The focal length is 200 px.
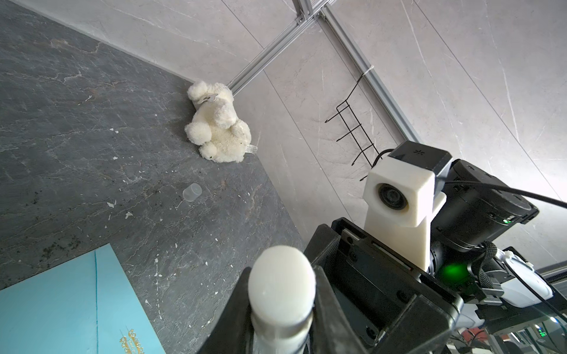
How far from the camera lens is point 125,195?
29.2 centimetres

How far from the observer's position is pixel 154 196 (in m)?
0.329

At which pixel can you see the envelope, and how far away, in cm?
(61, 300), 19.2 cm

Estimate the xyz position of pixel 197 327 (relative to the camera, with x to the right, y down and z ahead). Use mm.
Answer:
(-122, 213, 281)

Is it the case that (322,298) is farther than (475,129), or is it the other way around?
(475,129)

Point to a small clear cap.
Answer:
(192,192)

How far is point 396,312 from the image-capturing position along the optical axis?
0.462 feet

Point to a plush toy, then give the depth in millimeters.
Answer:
(218, 125), 455 millimeters

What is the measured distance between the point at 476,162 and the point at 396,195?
68.0 cm

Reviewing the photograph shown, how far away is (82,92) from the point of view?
31.6 centimetres

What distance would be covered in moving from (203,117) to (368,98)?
1.743ft

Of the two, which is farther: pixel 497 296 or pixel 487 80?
pixel 487 80

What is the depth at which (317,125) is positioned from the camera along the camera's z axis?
0.739m

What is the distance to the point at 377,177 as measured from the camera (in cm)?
13.1

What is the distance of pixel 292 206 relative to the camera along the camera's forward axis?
0.792 m

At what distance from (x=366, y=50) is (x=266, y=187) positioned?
1.803 feet

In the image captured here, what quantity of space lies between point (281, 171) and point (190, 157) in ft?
1.335

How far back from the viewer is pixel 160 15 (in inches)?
17.96

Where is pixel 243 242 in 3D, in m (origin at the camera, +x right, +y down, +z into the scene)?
(-0.090, 0.159, 0.450)

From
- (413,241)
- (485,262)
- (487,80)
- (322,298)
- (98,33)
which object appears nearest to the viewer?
(322,298)
